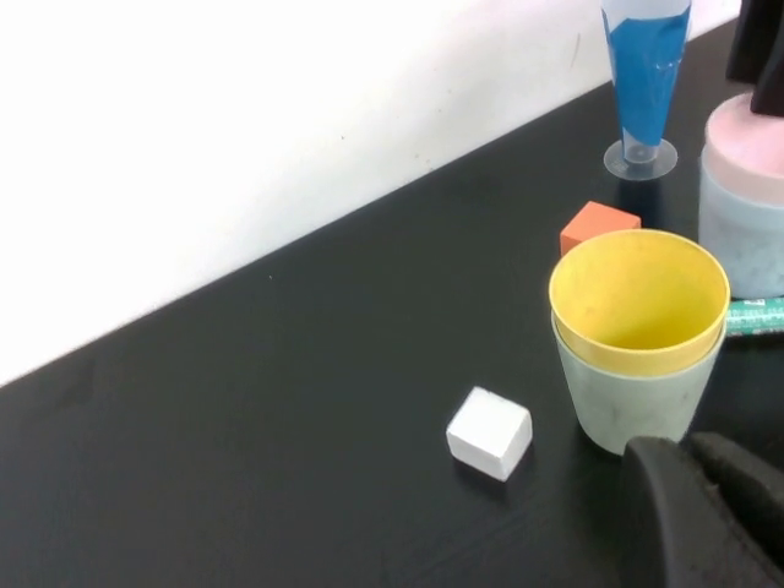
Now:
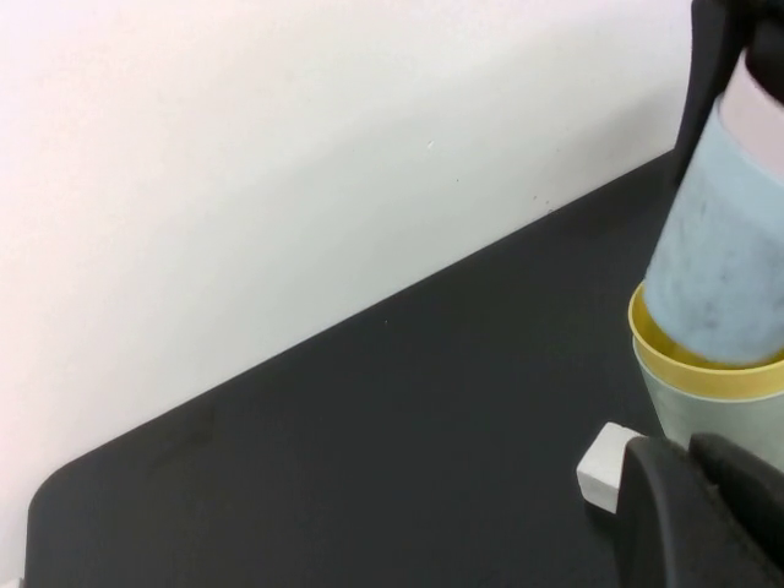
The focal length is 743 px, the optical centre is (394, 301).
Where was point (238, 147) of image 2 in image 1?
[115, 100]
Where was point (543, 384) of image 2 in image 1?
[420, 345]
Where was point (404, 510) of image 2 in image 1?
[287, 467]
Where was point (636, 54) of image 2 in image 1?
[517, 21]
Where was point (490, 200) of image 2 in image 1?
[375, 158]
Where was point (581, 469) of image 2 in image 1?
[450, 431]
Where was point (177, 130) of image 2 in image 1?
[48, 81]
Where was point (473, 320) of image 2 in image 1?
[356, 279]
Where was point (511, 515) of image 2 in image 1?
[387, 471]
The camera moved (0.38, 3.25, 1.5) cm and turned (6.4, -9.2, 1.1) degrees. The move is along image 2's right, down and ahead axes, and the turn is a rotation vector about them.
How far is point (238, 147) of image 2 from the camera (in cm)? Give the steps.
Match in image 1: (115, 100)
Lens distortion: small
Without the rotation = (115, 100) rotated by (-6.4, 9.2, -1.1) degrees = (246, 198)
Shift in y = 198 - 147 = 51 px
Pixels from centre = 198 - 301 = -103 px
Depth = (focal length * move down - pixels from centre * move ahead) / shift = (743 * 3.25 - (-103) * 1.5) / 51 = (2414.75 - (-154.5)) / 51 = 2569.25 / 51 = 50.4 cm
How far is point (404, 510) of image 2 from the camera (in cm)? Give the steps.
Match in image 1: (287, 467)
Lens distortion: small
Without the rotation = (287, 467) rotated by (-6.4, 9.2, -1.1) degrees = (410, 556)
Shift in y = 556 - 510 = 46 px
Pixels from centre = 556 - 301 = 255 px
Depth = (focal length * move down - pixels from centre * move ahead) / shift = (743 * 3.25 - 255 * 1.5) / 46 = (2414.75 - 382.5) / 46 = 2032.25 / 46 = 44.2 cm
